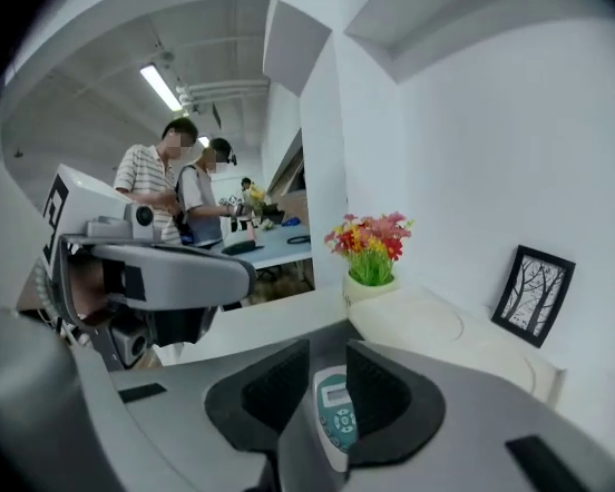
### How much more distant from the viewpoint is point x=277, y=222 than the remote control seen at x=334, y=413?
About 94.9 inches further away.

### Which one is more in the foreground, the cream container seen at x=371, y=288 or point x=334, y=173?
The cream container seen at x=371, y=288 is closer to the camera.

### depth of point x=211, y=118
Somewhere near 106.2 inches.

### Tell me the distance from the camera to point x=354, y=279.
Around 11.9 inches.

